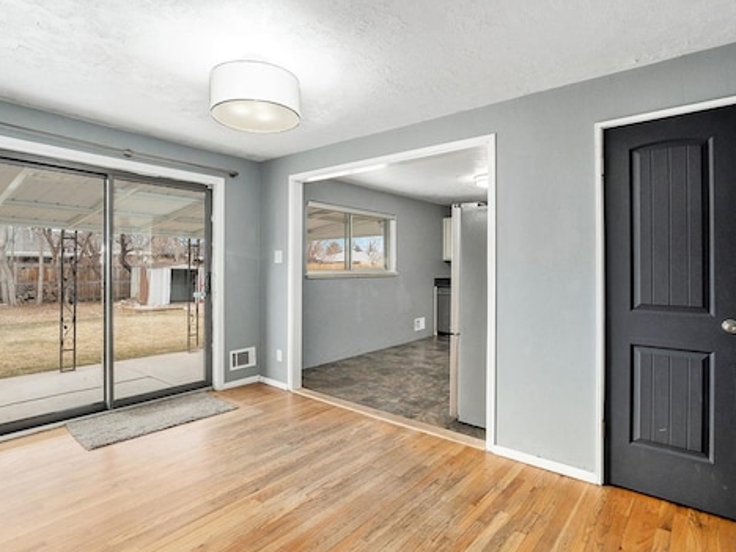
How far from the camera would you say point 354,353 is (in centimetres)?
604

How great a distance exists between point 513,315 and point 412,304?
4358 millimetres

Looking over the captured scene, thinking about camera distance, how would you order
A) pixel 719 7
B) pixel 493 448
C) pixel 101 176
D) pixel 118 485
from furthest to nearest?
pixel 101 176, pixel 493 448, pixel 118 485, pixel 719 7

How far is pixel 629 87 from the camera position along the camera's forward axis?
2.43 metres

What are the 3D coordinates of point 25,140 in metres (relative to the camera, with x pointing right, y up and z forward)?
(-2.60, 1.03, 3.07)

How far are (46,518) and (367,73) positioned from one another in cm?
307

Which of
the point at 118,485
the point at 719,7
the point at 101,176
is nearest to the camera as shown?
the point at 719,7

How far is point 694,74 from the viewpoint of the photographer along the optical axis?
2228mm

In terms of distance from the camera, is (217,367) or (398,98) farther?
(217,367)

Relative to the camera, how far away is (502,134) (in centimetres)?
292

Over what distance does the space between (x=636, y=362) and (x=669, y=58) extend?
5.81ft

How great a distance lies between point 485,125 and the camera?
301 cm

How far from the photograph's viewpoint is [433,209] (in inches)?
301

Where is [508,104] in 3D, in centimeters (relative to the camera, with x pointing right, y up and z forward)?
(101, 123, 288)

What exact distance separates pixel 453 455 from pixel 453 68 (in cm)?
258

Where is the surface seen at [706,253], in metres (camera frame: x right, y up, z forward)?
(1.87, 0.12, 2.23)

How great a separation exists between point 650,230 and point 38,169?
14.6ft

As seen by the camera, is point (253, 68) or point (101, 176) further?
point (101, 176)

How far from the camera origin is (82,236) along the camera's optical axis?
3.54m

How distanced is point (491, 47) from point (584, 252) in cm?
136

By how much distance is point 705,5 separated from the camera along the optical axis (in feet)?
5.98

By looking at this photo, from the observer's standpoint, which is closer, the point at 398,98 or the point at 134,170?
the point at 398,98

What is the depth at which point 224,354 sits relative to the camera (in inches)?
173
